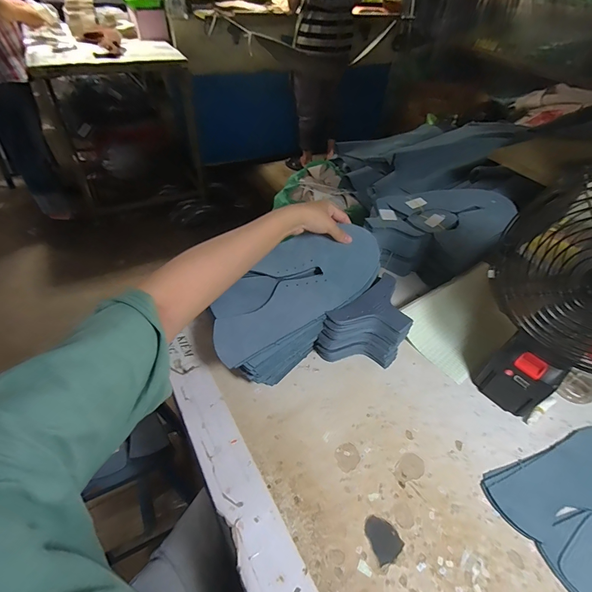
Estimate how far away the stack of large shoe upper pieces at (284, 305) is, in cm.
52.2
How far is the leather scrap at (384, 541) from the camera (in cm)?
36.6
